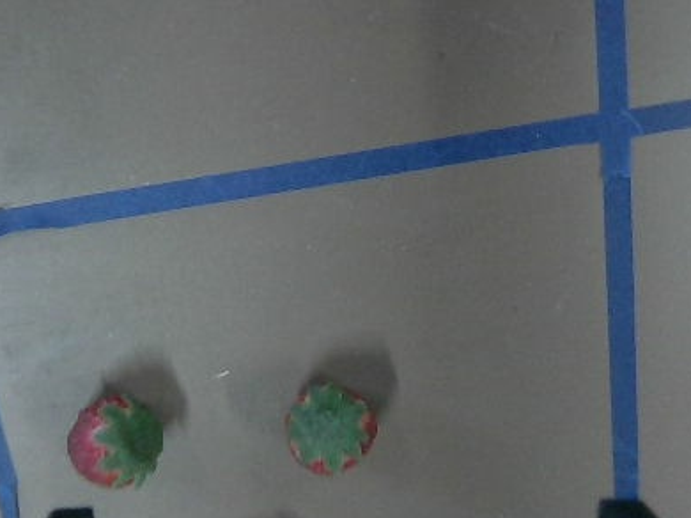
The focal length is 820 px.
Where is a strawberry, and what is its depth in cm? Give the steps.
Location: (117, 435)
Edge pixels: (76, 419), (155, 464)
Span in pixels = √((155 - 76)² + (464 - 419)²) = 91 px
Physical span ≈ 3.1 cm
Depth = focal length × physical span / span in pixels = 820 × 3.1 / 91 = 27.9 cm
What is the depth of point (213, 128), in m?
0.28
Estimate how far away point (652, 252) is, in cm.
29.2
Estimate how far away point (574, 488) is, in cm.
32.0
